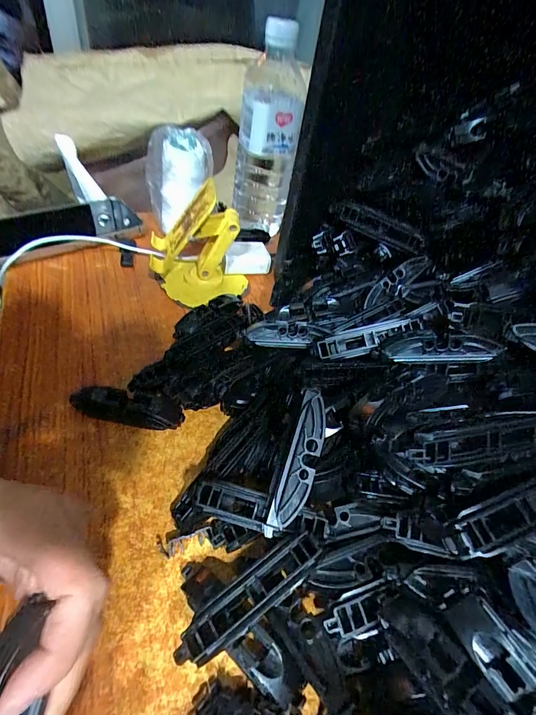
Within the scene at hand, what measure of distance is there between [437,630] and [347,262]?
263 millimetres

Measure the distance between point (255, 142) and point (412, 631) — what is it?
1.461ft

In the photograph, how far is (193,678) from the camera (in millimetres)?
180

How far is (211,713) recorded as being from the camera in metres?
0.17

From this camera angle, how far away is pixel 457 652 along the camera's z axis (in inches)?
6.04

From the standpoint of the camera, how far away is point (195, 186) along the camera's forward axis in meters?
0.41

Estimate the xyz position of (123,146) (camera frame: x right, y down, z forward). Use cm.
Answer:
(-27.1, -39.6, 68.7)

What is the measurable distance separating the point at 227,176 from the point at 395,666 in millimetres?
714

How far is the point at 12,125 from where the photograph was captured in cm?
71.9

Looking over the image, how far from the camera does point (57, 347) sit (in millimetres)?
310

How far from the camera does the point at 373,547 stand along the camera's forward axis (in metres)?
0.20

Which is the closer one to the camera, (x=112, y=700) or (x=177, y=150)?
(x=112, y=700)

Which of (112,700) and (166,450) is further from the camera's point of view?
(166,450)

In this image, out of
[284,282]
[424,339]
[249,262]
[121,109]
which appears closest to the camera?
[424,339]

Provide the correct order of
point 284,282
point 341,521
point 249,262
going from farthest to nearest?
point 249,262, point 284,282, point 341,521

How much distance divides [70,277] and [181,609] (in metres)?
0.32

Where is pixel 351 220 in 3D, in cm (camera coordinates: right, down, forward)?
(7.3, -12.1, 32.3)

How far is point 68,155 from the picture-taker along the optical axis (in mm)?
658

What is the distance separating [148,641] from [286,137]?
0.46 m

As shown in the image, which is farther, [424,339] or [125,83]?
[125,83]

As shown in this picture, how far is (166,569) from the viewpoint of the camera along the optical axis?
211mm

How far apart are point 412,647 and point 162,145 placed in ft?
1.48

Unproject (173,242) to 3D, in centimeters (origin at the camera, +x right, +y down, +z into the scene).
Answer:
(-9.3, -11.3, 36.1)
